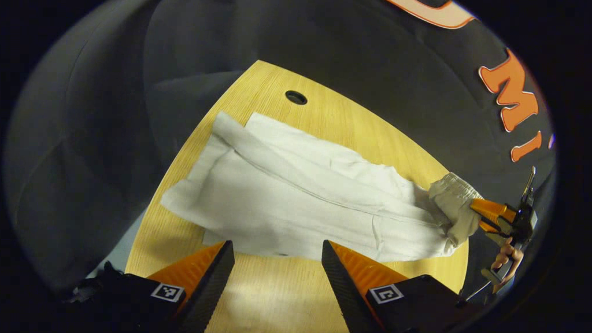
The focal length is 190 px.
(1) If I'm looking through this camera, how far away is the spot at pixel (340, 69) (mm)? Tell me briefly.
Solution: 455 mm from the camera.
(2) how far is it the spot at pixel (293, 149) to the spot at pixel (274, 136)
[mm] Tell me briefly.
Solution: They're about 44 mm apart.
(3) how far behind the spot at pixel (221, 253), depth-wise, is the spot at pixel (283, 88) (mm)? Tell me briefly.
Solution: 318 mm behind.
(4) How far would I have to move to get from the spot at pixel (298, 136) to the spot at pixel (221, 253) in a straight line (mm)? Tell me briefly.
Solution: Somewhere around 266 mm.
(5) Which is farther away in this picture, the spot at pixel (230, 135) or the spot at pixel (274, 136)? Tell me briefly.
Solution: That would be the spot at pixel (274, 136).
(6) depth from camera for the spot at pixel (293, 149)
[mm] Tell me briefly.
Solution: 317 mm from the camera.
